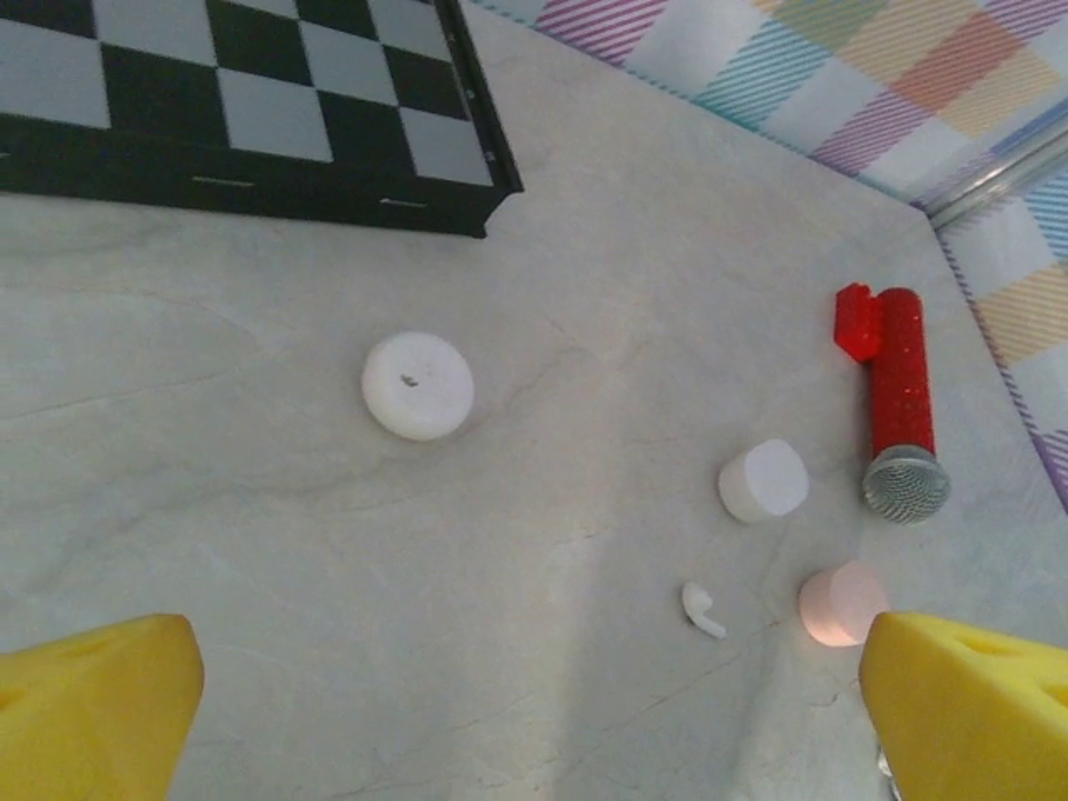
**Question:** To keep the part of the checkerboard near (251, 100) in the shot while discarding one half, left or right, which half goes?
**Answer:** right

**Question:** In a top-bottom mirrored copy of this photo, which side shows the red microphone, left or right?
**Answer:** right

